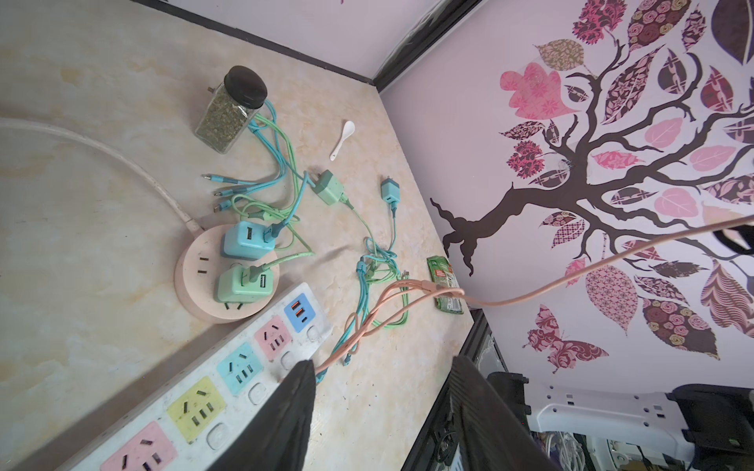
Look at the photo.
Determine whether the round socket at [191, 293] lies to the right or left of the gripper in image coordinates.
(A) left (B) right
(A)
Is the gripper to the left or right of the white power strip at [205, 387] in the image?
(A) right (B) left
(A)
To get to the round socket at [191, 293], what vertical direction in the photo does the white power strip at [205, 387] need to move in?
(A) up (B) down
(A)
